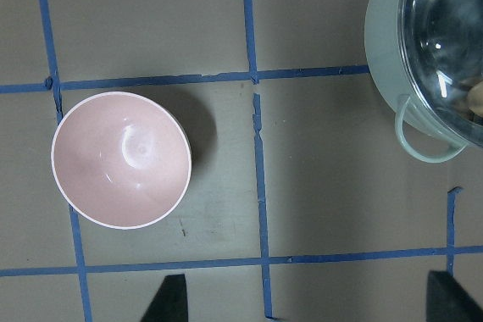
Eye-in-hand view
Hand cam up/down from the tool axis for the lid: up
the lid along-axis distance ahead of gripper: 28 cm
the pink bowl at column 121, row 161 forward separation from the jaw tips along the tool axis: 31 cm
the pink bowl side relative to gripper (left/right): left
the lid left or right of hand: right
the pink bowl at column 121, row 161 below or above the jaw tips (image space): above
